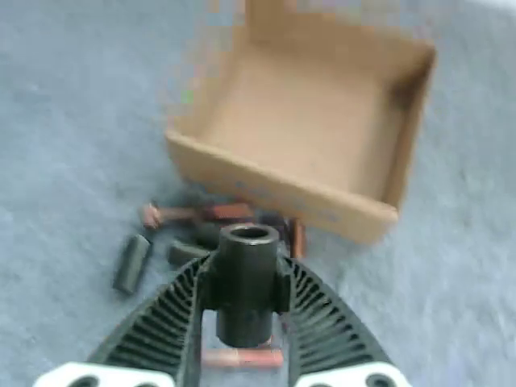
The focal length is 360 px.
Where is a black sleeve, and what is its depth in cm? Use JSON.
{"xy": [247, 282], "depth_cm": 10.8}
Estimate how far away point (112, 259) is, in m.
0.244
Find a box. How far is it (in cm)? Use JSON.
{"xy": [283, 189], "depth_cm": 23.1}
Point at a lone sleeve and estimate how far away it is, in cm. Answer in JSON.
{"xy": [132, 261], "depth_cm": 23.0}
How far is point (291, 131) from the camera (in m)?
0.289
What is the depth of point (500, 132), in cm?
29.6
